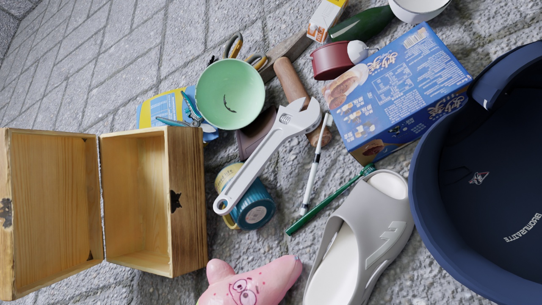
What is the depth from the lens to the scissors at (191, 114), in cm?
86.3
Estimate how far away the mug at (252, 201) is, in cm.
73.3
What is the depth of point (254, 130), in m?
0.821
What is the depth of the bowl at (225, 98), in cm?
84.3
